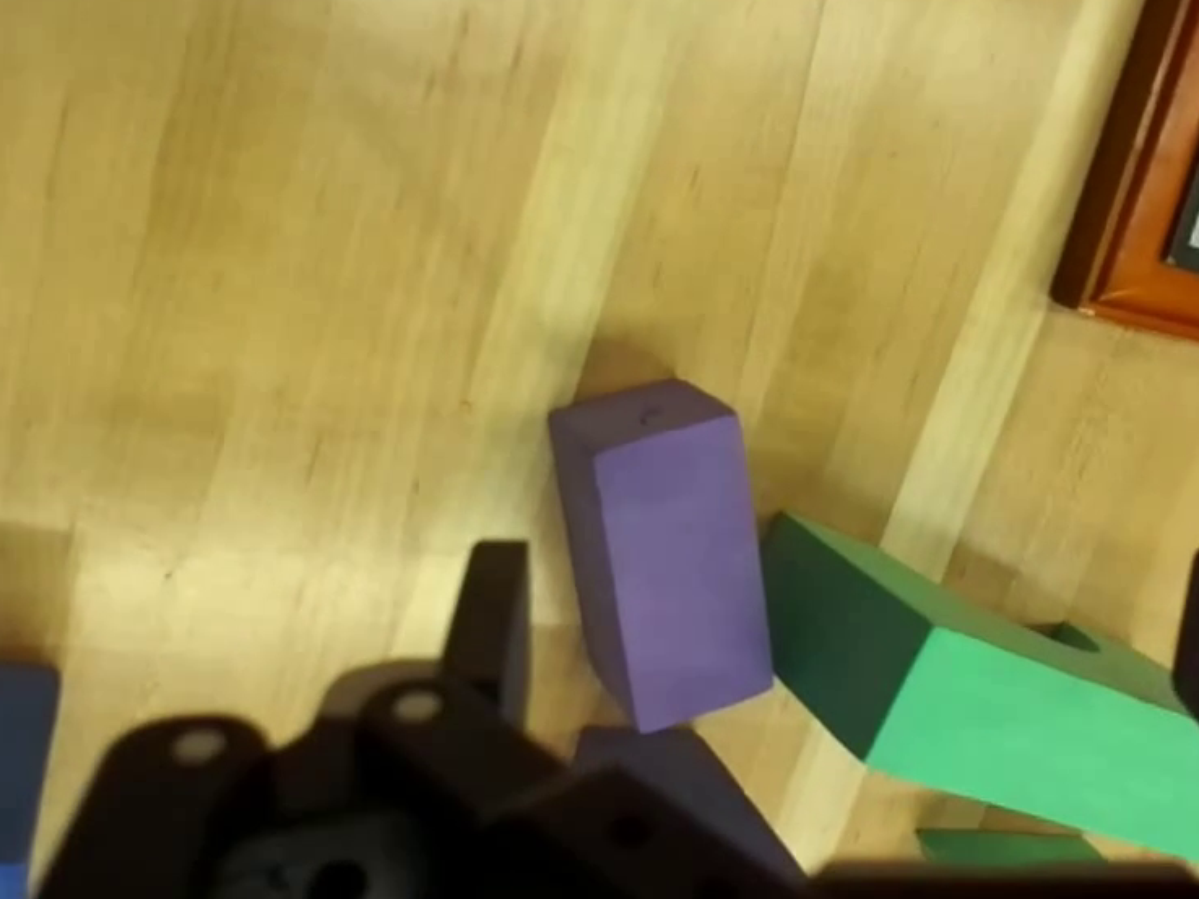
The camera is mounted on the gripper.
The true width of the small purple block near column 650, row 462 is 4.7cm.
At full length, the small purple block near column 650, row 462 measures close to 8.4cm.
